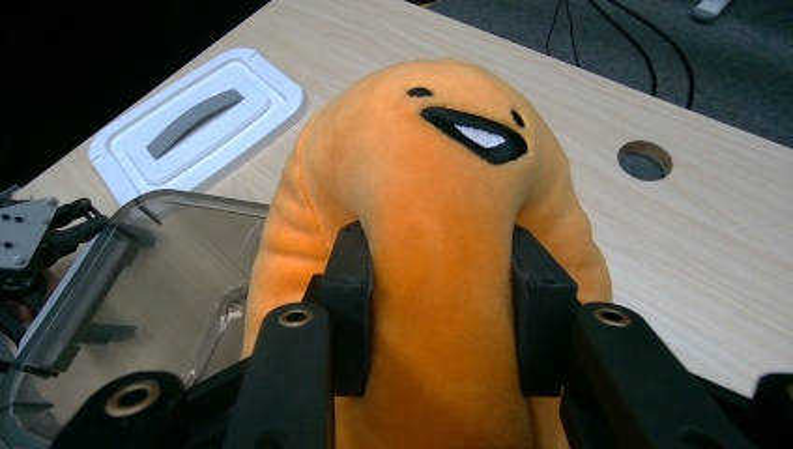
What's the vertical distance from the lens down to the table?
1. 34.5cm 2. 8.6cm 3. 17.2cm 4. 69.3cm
1.
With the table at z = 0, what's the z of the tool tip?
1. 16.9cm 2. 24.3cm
2.
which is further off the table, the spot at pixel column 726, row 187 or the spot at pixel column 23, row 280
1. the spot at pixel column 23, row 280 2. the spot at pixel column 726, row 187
1.
